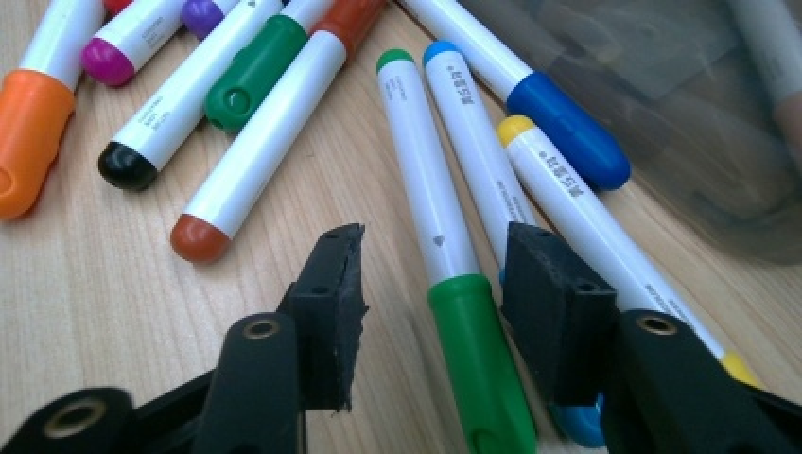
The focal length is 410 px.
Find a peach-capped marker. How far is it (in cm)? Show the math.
Location: (226, 195)
Opposite edges: (257, 112), (295, 137)
Span in pixels = sqrt((295 - 257)**2 + (137 - 112)**2) = 45 px
True span ~ 1.3 cm
Depth = focal length * true span / span in pixels = 410 * 1.3 / 45 = 11.8 cm
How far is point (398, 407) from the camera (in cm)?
10.7
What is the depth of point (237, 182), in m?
0.118
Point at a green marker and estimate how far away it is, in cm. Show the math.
Location: (243, 86)
Opposite edges: (248, 44), (283, 70)
Span in pixels = sqrt((283 - 248)**2 + (70 - 44)**2) = 44 px
True span ~ 1.5 cm
Depth = focal length * true span / span in pixels = 410 * 1.5 / 44 = 14.0 cm
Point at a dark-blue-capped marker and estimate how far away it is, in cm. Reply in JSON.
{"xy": [536, 99], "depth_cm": 13.8}
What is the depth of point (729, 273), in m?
0.130
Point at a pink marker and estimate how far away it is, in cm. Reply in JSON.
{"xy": [129, 40], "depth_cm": 14.1}
